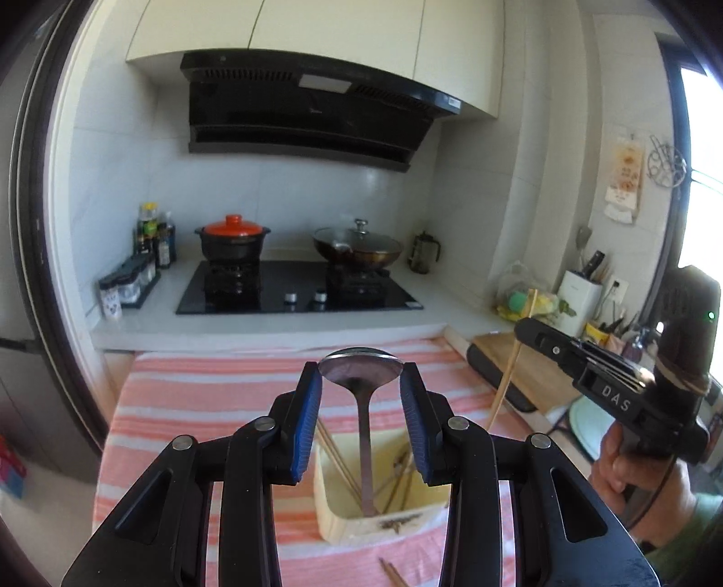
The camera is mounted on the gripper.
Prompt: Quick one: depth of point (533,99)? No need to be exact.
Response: The z-distance from the camera to point (533,99) is 0.70 metres.

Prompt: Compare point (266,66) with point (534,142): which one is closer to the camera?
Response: Weighing point (266,66) against point (534,142) for camera distance, the nearer is point (266,66).

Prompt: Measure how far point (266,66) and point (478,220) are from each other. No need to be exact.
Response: The straight-line distance between point (266,66) and point (478,220) is 0.90 metres.

